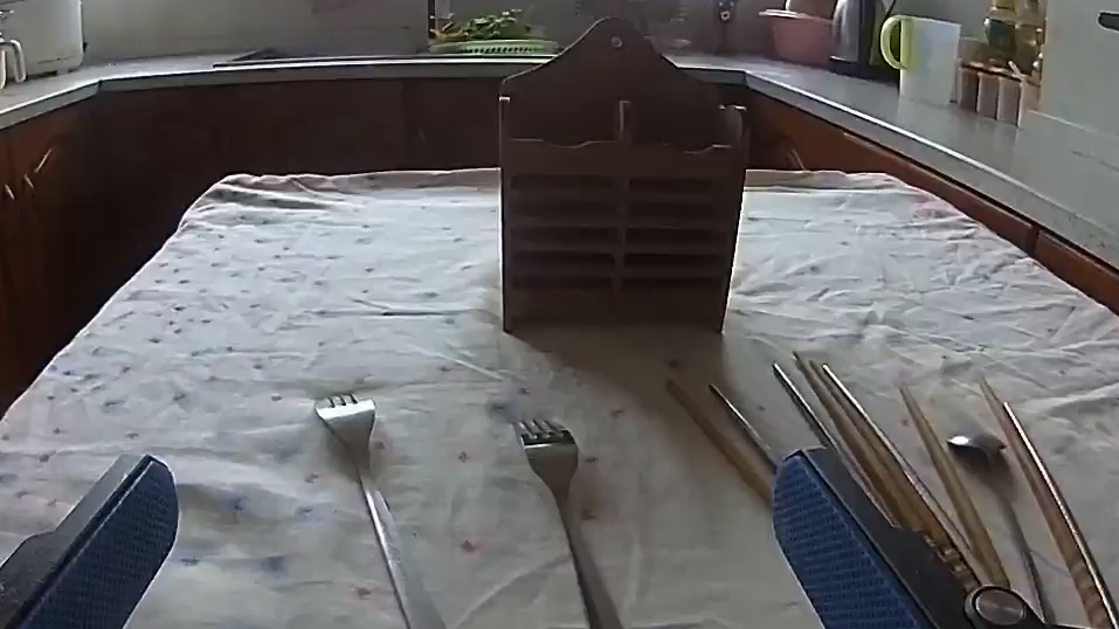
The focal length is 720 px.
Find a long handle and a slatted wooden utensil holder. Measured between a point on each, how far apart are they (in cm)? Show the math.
Long handle: pixel (423, 623), depth ≈ 22.8 cm
Slatted wooden utensil holder: pixel (619, 153), depth ≈ 40.7 cm
Difference across the image ≈ 21.1 cm
Depth difference = 40.7 - 22.8 = 17.9 cm
Distance = √(difference across the image² + depth difference²) = √(21.1² + 17.9²) = 27.7 cm
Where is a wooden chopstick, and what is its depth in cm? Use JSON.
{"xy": [1015, 439], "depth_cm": 29.9}
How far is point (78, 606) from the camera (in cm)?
7.3
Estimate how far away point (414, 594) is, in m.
0.241
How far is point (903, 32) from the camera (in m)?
1.131
